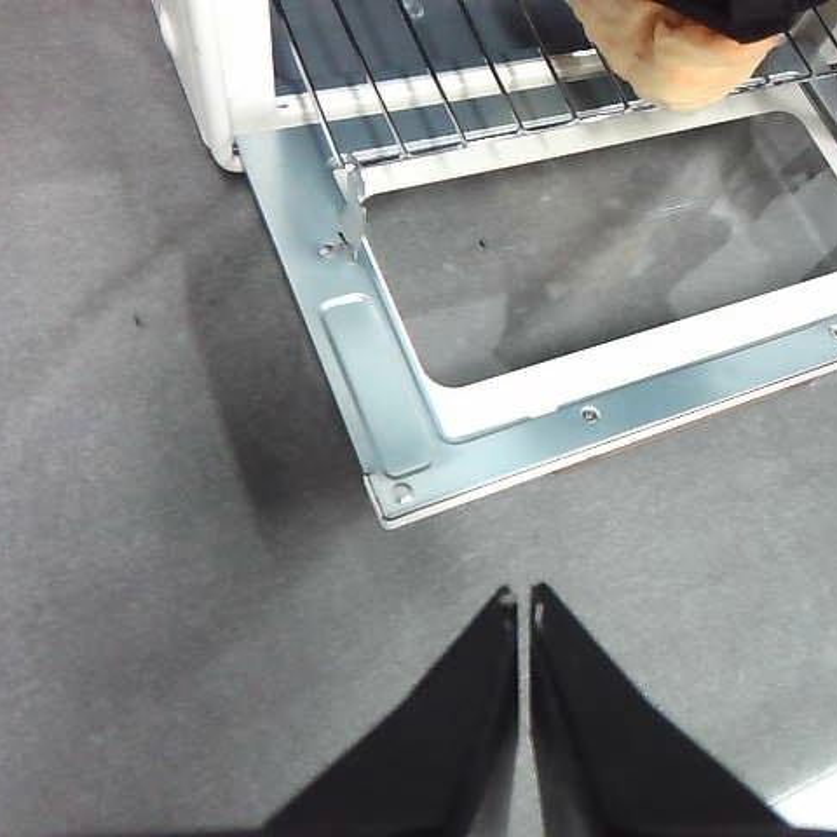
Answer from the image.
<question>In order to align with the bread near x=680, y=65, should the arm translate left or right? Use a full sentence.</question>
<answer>Compared with the jaws, the bread near x=680, y=65 is off to the right.</answer>
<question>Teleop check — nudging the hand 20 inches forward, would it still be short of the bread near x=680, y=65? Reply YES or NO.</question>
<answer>NO.</answer>
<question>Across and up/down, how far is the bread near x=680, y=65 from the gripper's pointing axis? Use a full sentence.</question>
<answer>In the end effector's frame, pointing the fingers straight at the bread near x=680, y=65 calls for a shift of 2.2 inches right and 3.6 inches up.</answer>
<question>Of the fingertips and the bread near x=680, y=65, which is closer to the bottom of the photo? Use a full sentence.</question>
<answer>The fingertips are closer to the bottom edge than the bread near x=680, y=65.</answer>
